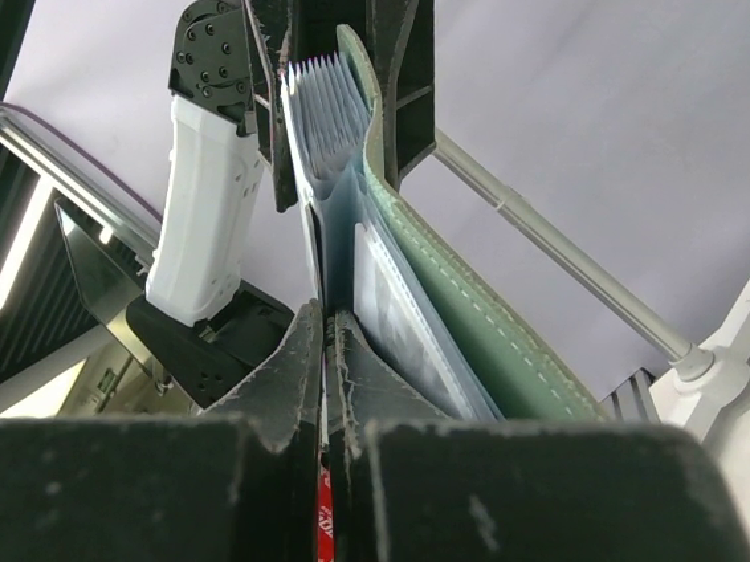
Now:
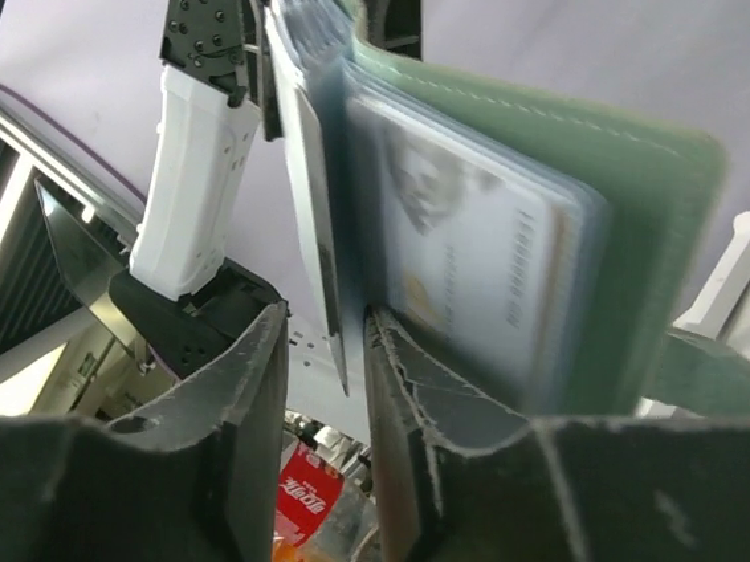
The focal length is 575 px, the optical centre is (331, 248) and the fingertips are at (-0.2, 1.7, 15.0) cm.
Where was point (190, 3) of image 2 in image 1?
[196, 34]
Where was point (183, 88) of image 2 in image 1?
[192, 118]
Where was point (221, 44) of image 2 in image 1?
[228, 75]
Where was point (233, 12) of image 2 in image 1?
[240, 45]
